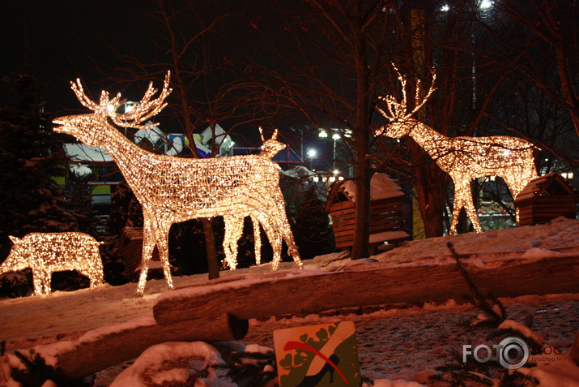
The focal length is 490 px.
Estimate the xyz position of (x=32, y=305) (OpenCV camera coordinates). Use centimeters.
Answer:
(-463, 202, 886)

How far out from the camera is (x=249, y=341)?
5320 millimetres

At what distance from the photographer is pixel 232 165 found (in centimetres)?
802

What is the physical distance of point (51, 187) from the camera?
15.1 meters

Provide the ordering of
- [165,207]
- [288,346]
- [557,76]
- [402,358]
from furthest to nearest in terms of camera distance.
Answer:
[557,76] → [165,207] → [402,358] → [288,346]

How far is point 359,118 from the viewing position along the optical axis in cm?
820

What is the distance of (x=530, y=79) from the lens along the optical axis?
546 cm

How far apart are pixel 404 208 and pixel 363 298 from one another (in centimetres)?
1900

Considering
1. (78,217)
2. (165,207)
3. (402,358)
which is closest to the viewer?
(402,358)

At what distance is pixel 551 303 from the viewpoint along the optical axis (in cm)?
555

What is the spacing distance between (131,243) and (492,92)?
9405 mm

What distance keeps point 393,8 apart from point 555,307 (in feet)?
21.2

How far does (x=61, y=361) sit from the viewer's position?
3.89 meters

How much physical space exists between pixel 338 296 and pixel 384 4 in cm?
534

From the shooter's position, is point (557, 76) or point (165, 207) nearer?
point (165, 207)

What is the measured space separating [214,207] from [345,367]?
4888mm

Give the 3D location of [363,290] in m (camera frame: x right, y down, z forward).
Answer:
(0.54, 0.71, 3.60)

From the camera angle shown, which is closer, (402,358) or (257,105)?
(402,358)

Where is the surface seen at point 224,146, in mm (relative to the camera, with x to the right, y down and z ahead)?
(-3899, -2827, 29547)

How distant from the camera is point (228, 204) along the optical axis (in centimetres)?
800

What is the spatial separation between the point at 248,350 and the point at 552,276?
227cm

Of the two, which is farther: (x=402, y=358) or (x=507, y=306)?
(x=507, y=306)

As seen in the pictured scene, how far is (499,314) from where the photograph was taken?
11.4 ft
